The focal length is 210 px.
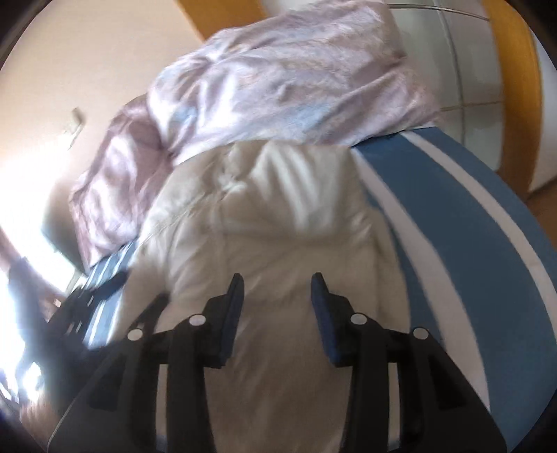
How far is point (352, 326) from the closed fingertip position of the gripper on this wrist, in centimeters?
6.3

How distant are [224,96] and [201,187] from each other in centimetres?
25.6

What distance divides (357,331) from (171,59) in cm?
63.3

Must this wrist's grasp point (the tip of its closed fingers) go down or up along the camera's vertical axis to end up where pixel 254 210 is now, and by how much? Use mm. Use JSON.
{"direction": "up", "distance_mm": 49}

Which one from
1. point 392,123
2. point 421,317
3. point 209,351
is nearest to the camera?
point 209,351

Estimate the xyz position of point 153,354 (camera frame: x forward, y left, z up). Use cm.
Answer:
(6.1, 4.7, -4.8)

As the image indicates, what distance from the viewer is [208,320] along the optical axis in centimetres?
7.7

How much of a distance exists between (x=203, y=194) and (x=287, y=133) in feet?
0.724

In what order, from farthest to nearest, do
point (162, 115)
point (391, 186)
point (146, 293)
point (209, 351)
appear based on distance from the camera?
1. point (162, 115)
2. point (391, 186)
3. point (146, 293)
4. point (209, 351)

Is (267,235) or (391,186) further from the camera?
(391,186)

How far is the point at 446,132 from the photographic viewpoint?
0.287 m

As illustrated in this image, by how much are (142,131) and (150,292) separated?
1.444 ft

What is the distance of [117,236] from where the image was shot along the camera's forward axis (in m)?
0.517

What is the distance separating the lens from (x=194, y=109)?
0.365 m

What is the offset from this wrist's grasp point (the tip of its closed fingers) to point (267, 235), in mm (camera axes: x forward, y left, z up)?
(32, 9, 31)

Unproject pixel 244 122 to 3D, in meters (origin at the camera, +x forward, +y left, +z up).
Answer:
(0.339, 0.058, 0.182)

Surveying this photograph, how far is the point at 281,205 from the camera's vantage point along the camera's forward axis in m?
0.165

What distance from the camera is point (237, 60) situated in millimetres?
291

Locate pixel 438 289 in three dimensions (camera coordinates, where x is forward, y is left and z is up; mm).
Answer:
(154, -151, -58)

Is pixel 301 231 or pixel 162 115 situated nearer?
pixel 301 231

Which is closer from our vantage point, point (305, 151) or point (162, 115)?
point (305, 151)

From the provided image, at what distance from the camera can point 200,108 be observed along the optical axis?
364 mm

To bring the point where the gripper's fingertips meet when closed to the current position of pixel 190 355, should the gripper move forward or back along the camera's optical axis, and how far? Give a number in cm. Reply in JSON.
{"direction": "back", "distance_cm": 7.2}

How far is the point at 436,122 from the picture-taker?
30.9cm

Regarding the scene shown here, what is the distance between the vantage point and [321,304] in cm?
9.3

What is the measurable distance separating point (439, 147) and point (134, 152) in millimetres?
640

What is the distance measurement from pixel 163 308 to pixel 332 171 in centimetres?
18.2
